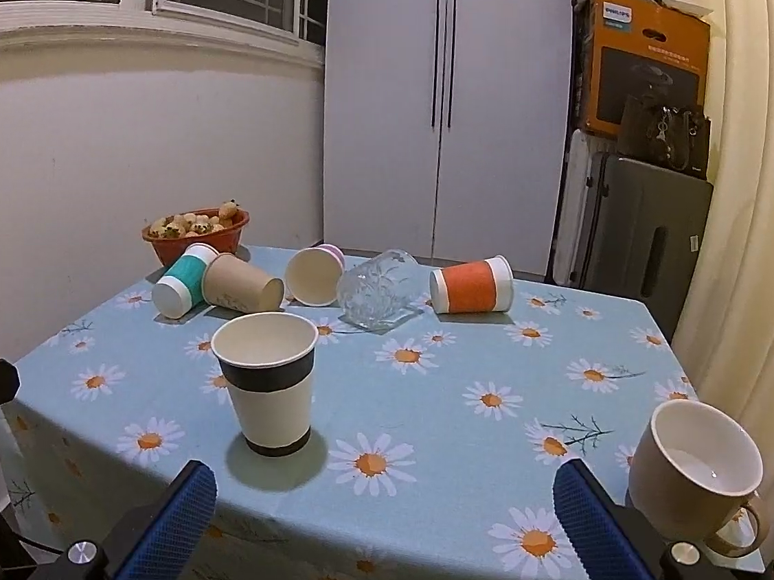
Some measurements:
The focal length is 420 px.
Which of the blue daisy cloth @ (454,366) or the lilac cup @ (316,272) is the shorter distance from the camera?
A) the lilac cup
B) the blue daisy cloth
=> B) the blue daisy cloth
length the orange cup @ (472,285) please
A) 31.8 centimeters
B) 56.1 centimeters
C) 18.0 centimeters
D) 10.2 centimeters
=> D) 10.2 centimeters
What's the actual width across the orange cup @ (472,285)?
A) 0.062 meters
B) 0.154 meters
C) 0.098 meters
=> A) 0.062 meters
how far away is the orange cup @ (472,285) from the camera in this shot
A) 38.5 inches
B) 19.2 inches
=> B) 19.2 inches
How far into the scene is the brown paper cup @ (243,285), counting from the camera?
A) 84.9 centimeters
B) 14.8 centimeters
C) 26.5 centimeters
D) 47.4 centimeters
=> D) 47.4 centimeters
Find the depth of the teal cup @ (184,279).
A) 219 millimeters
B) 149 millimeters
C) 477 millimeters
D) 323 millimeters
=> C) 477 millimeters
